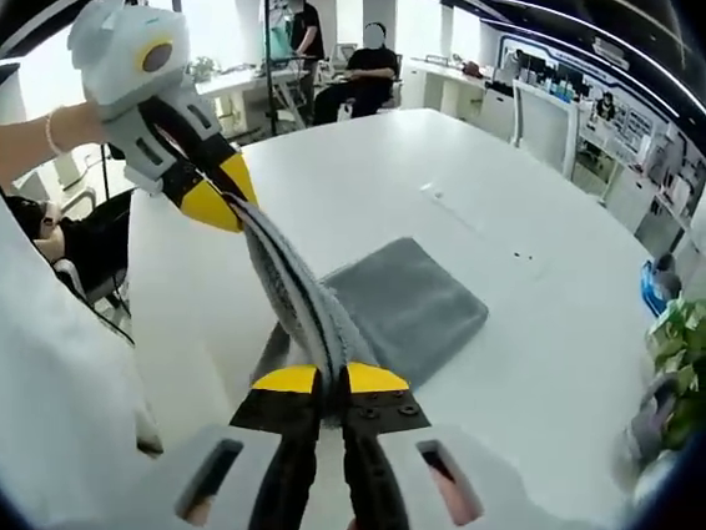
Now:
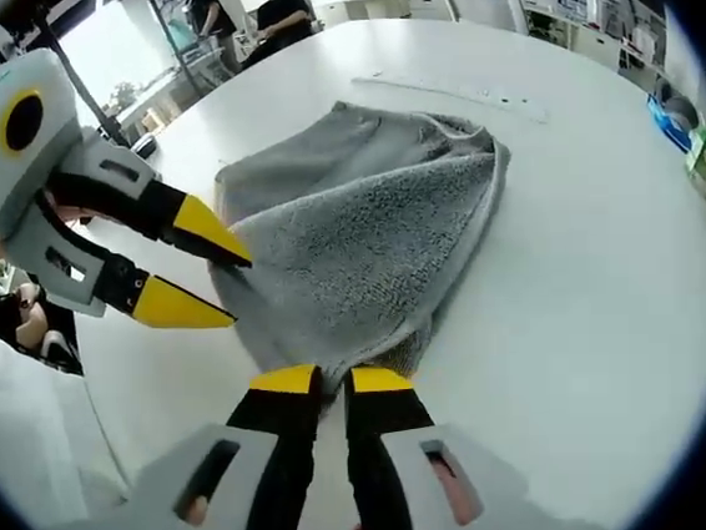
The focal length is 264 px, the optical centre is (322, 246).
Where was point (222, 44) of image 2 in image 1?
[308, 67]
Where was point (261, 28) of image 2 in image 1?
[348, 68]
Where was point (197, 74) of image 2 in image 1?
[276, 85]
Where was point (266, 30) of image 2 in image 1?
[352, 72]
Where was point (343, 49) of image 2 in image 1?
[419, 148]
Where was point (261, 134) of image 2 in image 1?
[343, 211]
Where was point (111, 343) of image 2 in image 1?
[182, 320]
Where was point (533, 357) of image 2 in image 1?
[463, 413]
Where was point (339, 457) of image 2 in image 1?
hidden
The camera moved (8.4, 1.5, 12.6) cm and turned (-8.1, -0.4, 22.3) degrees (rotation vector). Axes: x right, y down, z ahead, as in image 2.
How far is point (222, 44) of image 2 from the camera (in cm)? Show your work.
In image 1: (308, 67)
Lens distortion: too large to triangulate
Depth ≈ 179.1 cm
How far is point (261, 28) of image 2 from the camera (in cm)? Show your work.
In image 1: (348, 68)
Lens distortion: too large to triangulate
Depth ≈ 164.2 cm
